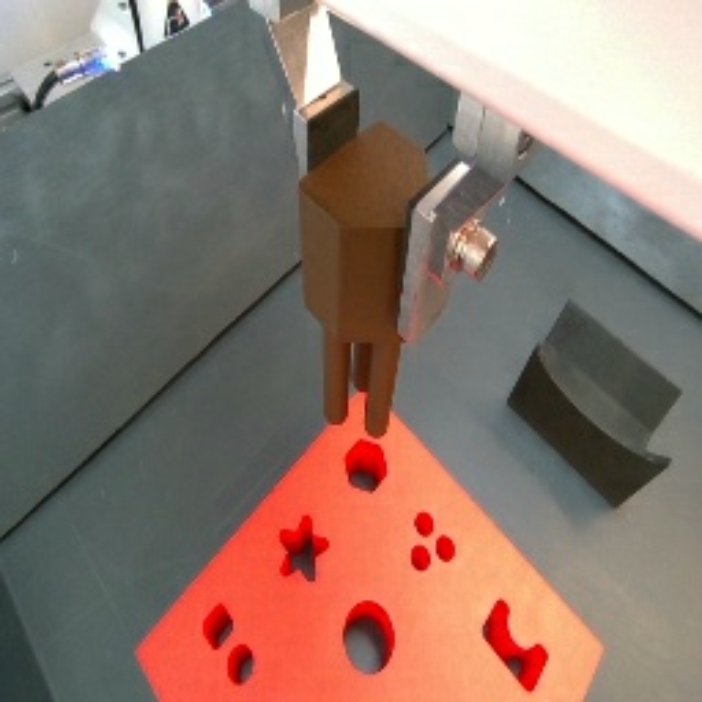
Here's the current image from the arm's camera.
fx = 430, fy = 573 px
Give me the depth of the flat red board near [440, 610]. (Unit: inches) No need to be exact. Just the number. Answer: 12
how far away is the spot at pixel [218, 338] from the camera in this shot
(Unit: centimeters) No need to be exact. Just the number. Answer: 46
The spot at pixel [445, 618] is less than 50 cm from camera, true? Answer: Yes
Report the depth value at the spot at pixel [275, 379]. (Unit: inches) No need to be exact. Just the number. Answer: 17
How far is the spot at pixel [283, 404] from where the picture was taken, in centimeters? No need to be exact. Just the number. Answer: 43
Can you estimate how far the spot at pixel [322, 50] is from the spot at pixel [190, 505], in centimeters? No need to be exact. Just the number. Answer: 33
